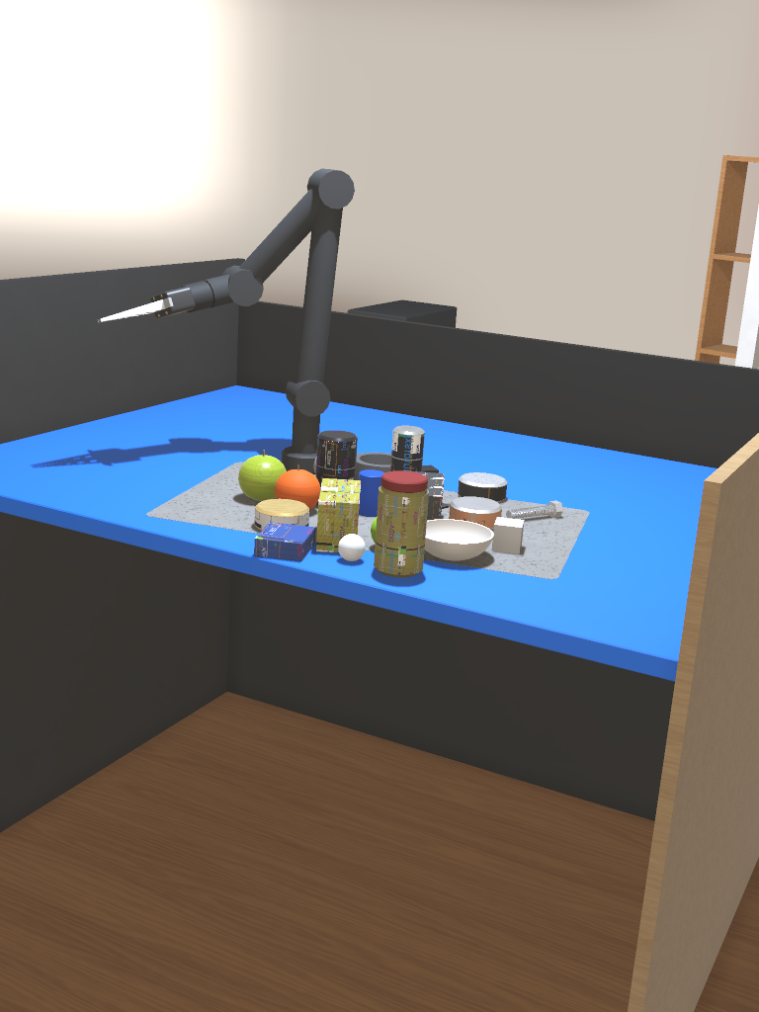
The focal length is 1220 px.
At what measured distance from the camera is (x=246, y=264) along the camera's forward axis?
2.172m

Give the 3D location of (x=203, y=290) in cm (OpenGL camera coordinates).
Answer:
(-30.9, 37.8, -213.8)

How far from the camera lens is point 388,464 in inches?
84.16

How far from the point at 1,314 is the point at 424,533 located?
0.990 m

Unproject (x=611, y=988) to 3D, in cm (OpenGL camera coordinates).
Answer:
(40.9, -85.3, -215.5)

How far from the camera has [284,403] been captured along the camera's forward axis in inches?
110.24

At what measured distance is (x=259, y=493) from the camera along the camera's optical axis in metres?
2.013

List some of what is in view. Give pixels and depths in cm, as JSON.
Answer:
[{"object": "box", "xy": [337, 512], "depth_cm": 179.6}]

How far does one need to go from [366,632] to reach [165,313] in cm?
111.0

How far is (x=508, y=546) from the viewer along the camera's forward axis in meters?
1.862

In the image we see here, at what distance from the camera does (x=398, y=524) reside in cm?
170.1

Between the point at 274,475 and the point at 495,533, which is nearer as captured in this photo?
the point at 495,533

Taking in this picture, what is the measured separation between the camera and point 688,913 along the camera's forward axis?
1835 millimetres

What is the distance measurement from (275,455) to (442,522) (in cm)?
56.7

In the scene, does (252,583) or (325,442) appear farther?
(252,583)

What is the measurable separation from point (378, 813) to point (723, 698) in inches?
43.99

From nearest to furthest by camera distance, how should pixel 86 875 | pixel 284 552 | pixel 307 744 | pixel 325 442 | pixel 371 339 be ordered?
pixel 284 552 → pixel 325 442 → pixel 86 875 → pixel 371 339 → pixel 307 744

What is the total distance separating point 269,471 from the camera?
2.006m
